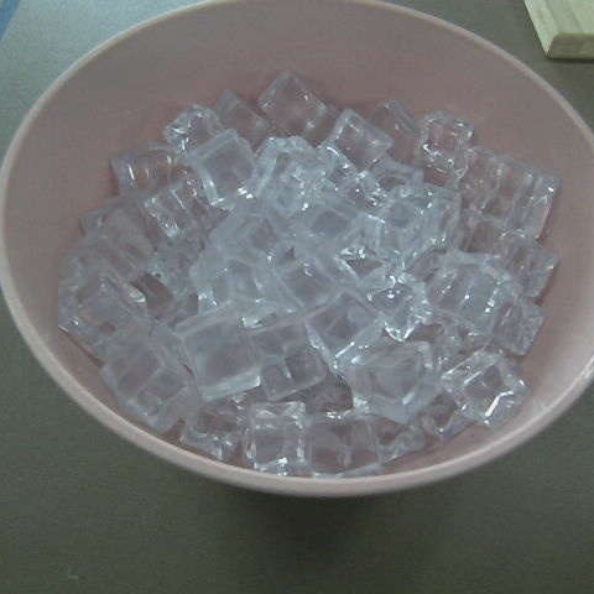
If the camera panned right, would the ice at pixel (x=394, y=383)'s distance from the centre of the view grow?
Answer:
No.
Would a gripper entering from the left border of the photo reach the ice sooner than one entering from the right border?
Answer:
No.
